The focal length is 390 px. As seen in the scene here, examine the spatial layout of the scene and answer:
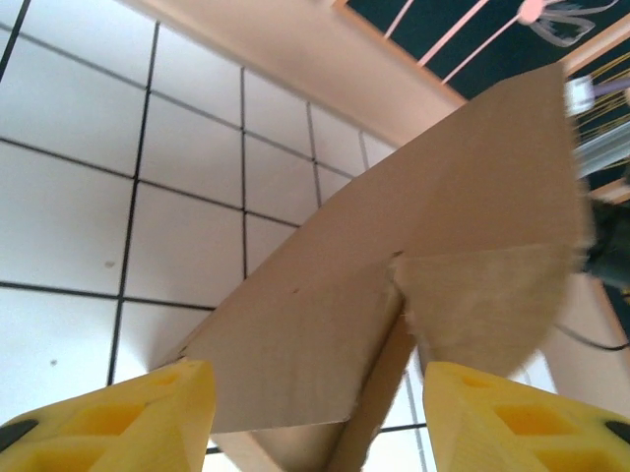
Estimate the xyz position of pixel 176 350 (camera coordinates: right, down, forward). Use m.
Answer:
(-0.095, 0.078, 0.270)

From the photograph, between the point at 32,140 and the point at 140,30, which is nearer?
the point at 32,140

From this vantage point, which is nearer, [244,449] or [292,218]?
[244,449]

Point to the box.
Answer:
(394,265)

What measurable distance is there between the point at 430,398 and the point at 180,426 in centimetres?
5.5

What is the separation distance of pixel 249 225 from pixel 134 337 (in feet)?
0.479

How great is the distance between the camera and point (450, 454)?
0.078 metres

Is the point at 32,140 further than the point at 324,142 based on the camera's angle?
No

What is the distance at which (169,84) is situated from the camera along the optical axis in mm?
376

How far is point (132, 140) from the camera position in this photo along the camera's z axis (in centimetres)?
32.5

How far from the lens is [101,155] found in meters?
0.302

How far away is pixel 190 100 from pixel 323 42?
0.200 metres

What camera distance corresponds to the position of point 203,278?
1.035 feet

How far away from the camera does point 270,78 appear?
488 millimetres

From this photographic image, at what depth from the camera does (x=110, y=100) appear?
0.327 metres

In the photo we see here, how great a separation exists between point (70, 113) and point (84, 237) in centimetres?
10.5

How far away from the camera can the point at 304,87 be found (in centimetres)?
53.2

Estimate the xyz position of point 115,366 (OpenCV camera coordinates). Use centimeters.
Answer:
(-12.7, 8.3, 24.9)
